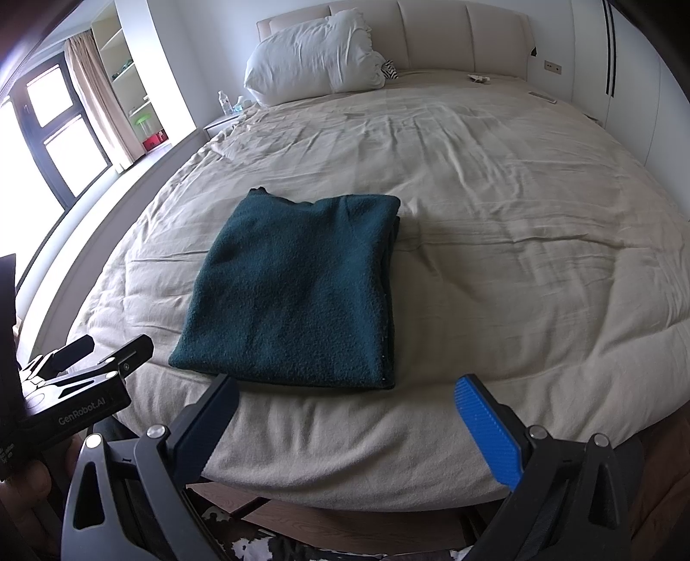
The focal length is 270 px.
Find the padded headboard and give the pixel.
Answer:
[431, 34]

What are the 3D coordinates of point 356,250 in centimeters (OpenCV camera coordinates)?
(1.1, -4.8, 25.9)

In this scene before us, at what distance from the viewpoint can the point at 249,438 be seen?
0.20 metres

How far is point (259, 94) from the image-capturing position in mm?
925

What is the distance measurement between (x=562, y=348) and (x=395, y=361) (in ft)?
0.56

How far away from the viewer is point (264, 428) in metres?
0.21

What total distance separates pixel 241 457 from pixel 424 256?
0.28 meters

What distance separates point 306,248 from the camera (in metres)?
0.28

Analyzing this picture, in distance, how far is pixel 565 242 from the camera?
0.845 feet

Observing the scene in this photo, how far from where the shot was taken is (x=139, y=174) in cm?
117.9

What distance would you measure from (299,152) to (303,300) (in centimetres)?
45.9

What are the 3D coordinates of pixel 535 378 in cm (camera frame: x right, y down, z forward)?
(17.0, 7.2, 18.4)

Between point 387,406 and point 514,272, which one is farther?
point 514,272

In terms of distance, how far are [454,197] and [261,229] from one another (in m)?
0.28

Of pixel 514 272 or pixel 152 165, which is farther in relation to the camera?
pixel 152 165

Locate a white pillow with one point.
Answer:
[315, 61]

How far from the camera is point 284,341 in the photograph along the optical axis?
227 millimetres

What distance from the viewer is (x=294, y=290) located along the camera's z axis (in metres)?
0.26

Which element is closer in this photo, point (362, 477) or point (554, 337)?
point (362, 477)
